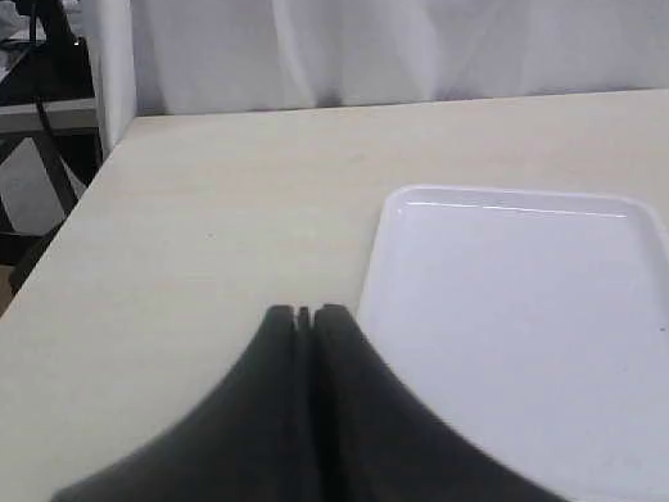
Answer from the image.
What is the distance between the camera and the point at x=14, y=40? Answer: ~974 mm
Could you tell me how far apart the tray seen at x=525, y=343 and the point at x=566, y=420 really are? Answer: ~55 mm
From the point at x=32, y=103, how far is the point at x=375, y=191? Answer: ~480 mm
